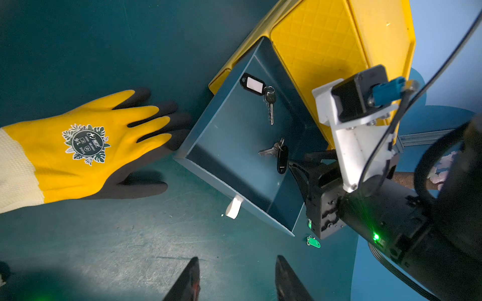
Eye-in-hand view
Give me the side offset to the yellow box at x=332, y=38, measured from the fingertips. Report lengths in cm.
9 centimeters to the right
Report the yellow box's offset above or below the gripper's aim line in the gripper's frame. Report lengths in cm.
11 centimeters up
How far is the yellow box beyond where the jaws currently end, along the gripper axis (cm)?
12 centimeters
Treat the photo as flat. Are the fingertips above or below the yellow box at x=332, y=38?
below
